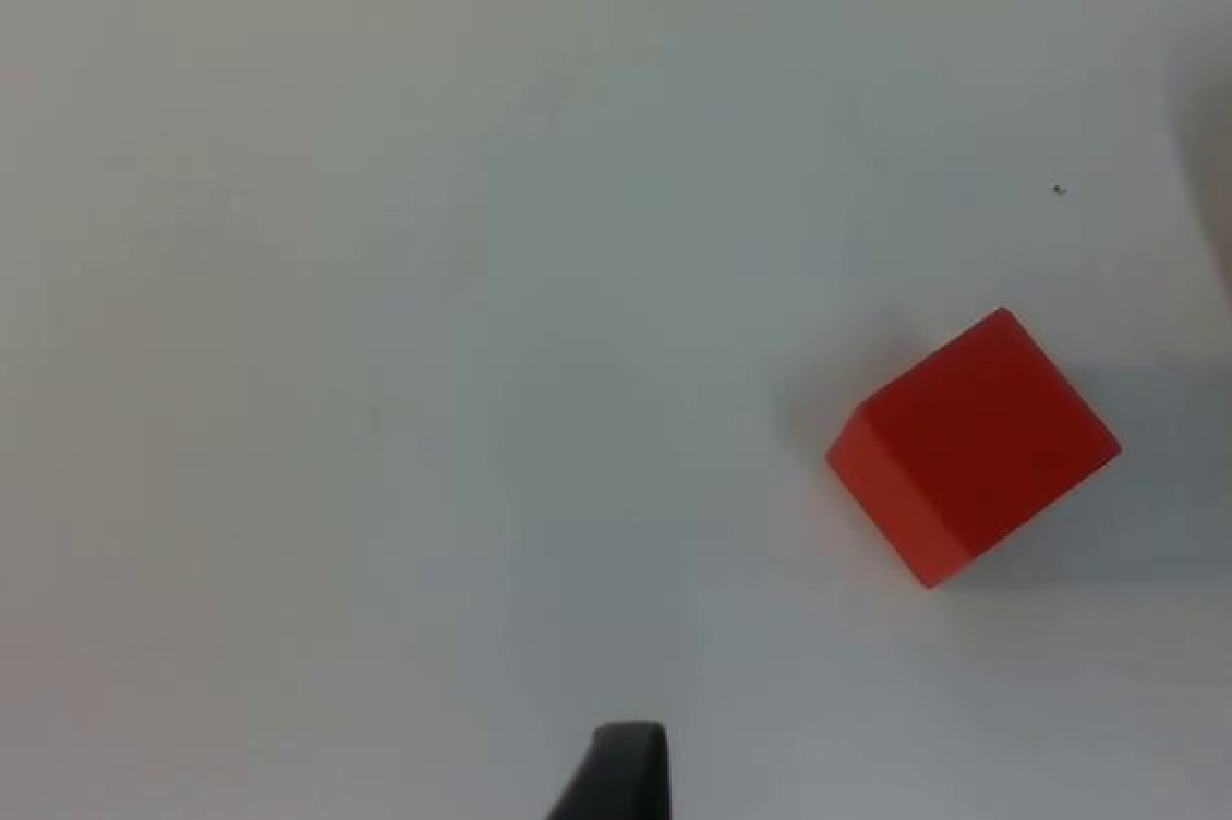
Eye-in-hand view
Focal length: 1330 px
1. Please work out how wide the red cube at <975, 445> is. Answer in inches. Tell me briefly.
Measured across, the red cube at <975, 445> comes to 2.5 inches.
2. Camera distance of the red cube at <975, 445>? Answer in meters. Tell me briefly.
The red cube at <975, 445> appears at a camera distance of 0.333 meters.
